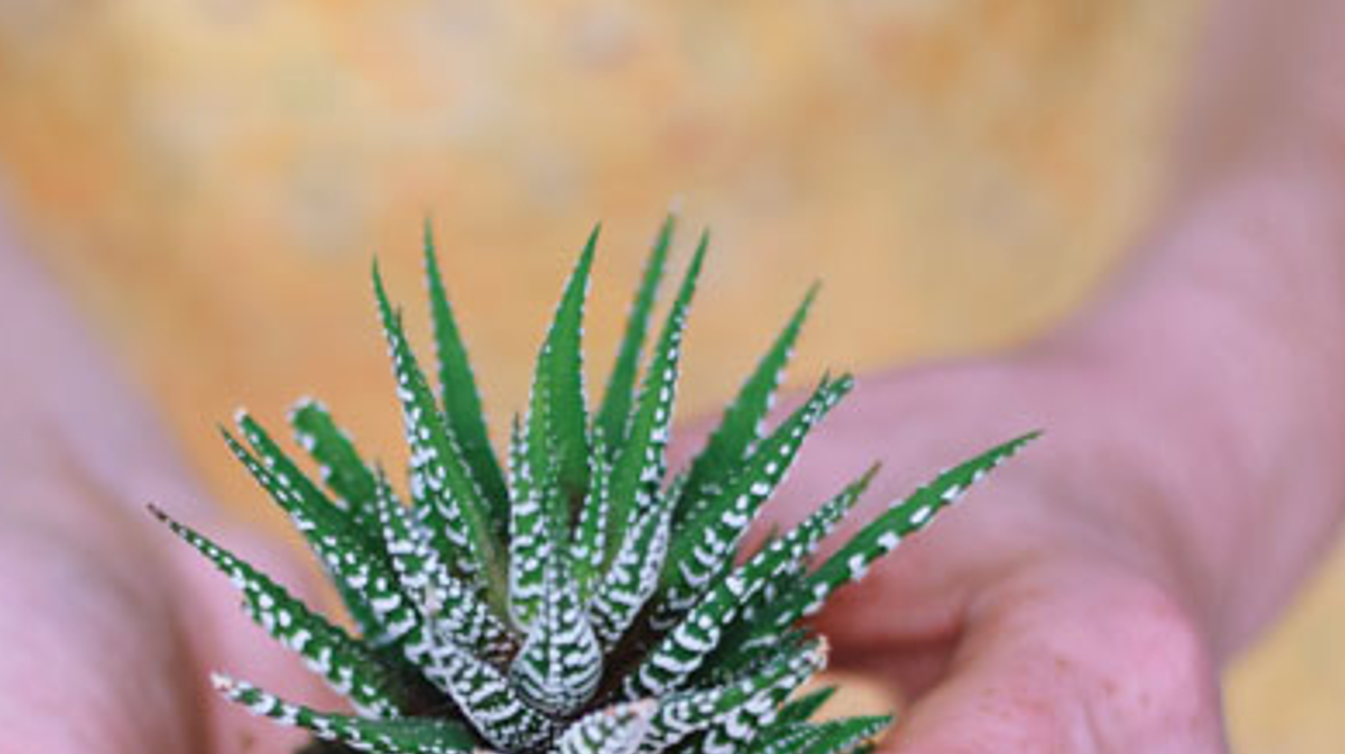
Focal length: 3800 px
The straight-line distance between the surface at [924, 216] and the zebra haworthia plant at [558, 603] is 334 millimetres.
The distance between the lens and the zebra haworthia plant at [558, 603] is 451 millimetres.
Comparing the surface at [924, 216] with the surface at [1294, 523], the nearer to the camera is the surface at [1294, 523].
The camera sees the surface at [1325, 693] at a depth of 783 millimetres.
From the surface at [1294, 523] to the surface at [1097, 81] it is 219 millimetres.
The camera is separated from the surface at [1097, 81] by 765 millimetres.
